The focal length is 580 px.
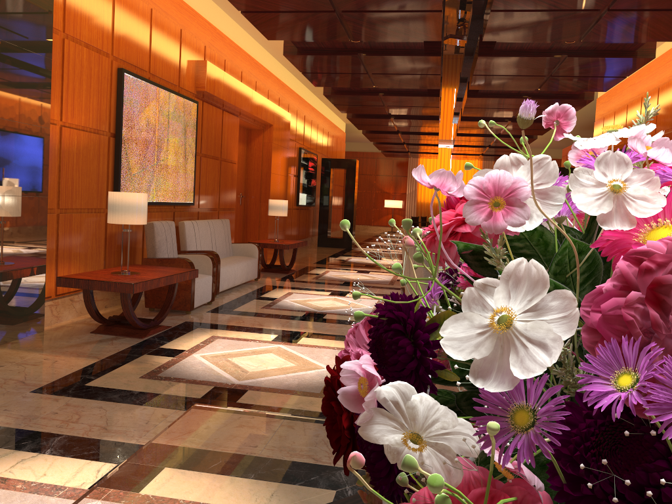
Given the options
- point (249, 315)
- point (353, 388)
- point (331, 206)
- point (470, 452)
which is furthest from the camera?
point (331, 206)

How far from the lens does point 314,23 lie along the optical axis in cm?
659

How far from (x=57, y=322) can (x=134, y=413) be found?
8.52 feet

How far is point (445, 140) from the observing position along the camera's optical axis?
24901 millimetres

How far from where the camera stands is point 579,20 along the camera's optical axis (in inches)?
236

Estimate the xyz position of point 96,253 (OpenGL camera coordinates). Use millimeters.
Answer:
(-2466, -256, -5979)

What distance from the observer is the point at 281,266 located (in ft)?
32.9

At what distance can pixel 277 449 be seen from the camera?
4.05 ft

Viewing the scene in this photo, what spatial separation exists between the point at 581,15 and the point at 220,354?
4.79 metres

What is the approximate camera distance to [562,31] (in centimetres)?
639

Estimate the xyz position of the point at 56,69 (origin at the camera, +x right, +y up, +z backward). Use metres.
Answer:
(-2.50, 1.43, -5.20)

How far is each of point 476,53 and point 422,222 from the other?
14883 mm

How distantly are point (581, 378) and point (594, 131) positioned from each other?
1438 cm

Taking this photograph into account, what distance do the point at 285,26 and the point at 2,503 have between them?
5.64m

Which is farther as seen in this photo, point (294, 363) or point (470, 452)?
point (294, 363)

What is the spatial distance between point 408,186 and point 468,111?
50.0ft

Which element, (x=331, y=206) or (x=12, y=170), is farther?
(x=331, y=206)

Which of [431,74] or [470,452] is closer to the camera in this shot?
[470,452]

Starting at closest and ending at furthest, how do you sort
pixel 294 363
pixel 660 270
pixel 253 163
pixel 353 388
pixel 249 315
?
pixel 660 270 → pixel 353 388 → pixel 294 363 → pixel 249 315 → pixel 253 163

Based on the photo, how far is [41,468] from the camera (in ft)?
8.69

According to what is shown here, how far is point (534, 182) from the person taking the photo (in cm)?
53

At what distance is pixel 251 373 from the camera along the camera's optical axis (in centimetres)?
423

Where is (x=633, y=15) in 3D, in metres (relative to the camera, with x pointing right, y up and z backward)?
(2.96, 2.12, -5.77)
